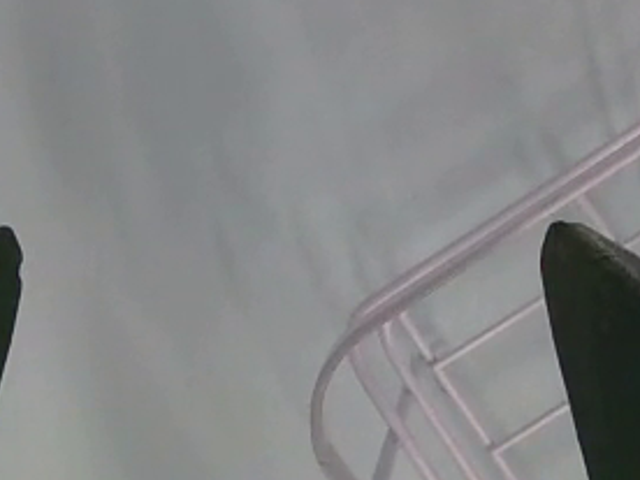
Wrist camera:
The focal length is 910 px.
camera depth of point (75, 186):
29.7cm
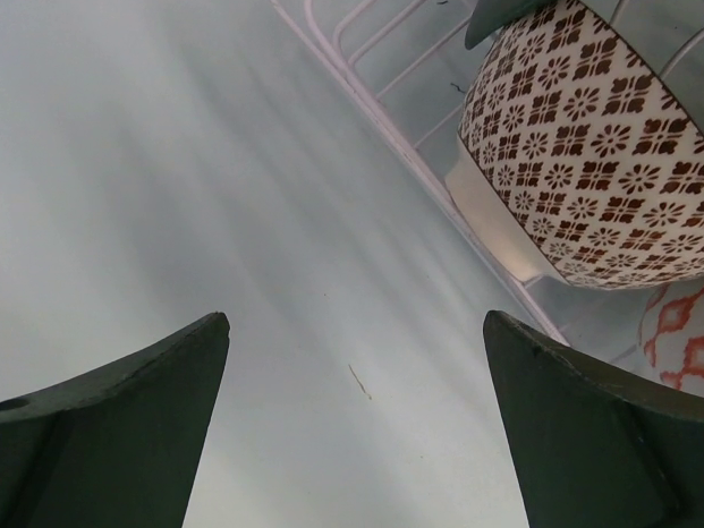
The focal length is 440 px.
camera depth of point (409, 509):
26.4cm
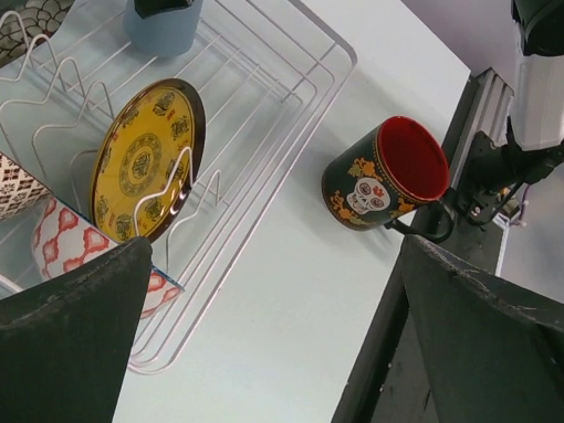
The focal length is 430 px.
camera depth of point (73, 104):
42.2cm
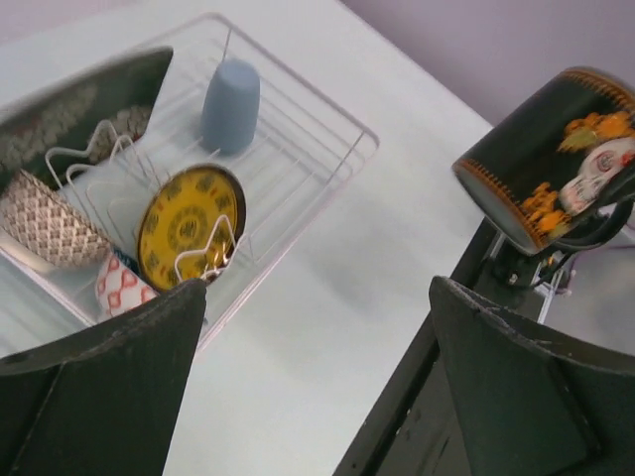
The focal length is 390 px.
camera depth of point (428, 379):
51.9cm
